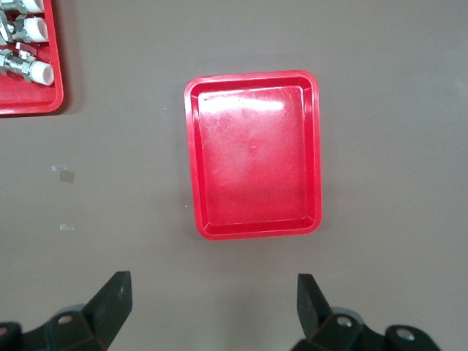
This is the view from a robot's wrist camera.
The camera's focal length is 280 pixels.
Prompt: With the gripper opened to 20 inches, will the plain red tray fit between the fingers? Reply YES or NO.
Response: YES

